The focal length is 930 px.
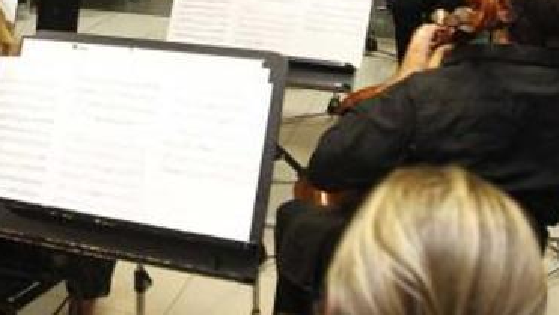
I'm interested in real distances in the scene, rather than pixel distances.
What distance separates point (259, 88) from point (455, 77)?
410 millimetres

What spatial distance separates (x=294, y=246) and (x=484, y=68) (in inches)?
22.6

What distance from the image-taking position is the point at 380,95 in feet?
6.59

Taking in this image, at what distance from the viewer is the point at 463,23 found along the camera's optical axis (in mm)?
2363

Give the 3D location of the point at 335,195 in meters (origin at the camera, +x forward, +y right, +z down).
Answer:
(2.31, 0.13, 0.09)

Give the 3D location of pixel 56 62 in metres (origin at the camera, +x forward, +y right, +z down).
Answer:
(2.00, -0.49, -0.21)

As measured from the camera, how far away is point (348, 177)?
78.9 inches

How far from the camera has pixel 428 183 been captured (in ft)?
3.30

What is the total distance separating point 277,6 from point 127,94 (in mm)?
1355

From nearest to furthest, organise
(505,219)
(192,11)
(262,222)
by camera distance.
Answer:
(505,219)
(262,222)
(192,11)

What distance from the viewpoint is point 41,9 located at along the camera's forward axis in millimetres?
3934

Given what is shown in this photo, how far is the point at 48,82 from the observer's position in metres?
1.99

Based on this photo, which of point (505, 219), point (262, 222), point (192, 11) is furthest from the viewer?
point (192, 11)

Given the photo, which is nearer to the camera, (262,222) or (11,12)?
(262,222)

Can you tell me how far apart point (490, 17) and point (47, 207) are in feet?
3.93

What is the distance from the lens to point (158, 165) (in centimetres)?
191

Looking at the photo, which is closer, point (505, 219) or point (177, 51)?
point (505, 219)

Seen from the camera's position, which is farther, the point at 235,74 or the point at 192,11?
the point at 192,11

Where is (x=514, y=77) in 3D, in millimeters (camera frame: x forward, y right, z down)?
(1992, 473, -166)

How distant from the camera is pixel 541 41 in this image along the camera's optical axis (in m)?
2.07

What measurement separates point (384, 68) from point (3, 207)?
3769 mm

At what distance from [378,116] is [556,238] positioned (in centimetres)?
188

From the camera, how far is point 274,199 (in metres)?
3.87
